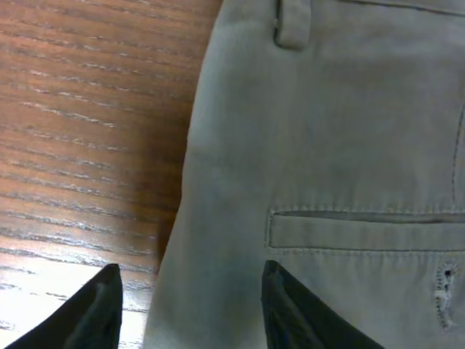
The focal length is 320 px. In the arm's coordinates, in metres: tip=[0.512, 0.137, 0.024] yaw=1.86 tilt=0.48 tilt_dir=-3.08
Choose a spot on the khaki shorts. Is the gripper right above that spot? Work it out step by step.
Khaki shorts: at (342, 185)
Spot straight below the gripper: (183, 272)
Error right in the picture ≈ 0.060 m
Error up in the picture ≈ 0.031 m
Picture right, in the arm's axes = (cos(yaw), sin(yaw)) = (cos(1.86), sin(1.86)) = (-0.285, 0.958)
Picture up, in the arm's axes = (-sin(yaw), cos(yaw)) = (-0.958, -0.285)
Move = error right × picture right + error up × picture up = 0.060 × (-0.285, 0.958) + 0.031 × (-0.958, -0.285) = (-0.047, 0.049) m
New position = tip + move = (0.512, 0.137) + (-0.047, 0.049) = (0.465, 0.186) m
Length of the move = √((-0.047)² + 0.049²) = 0.068 m
Lined up (within 0.02 m)? 0.068 ≥ 0.02, so no
